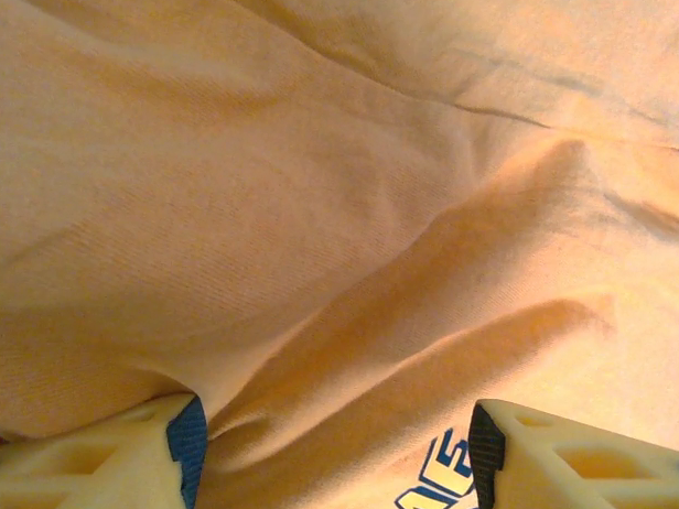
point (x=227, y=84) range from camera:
8.4 centimetres
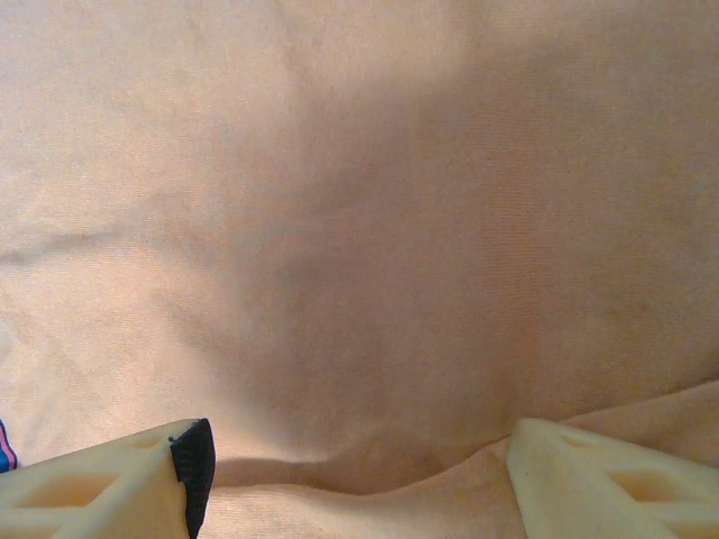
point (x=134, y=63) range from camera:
12.1 centimetres
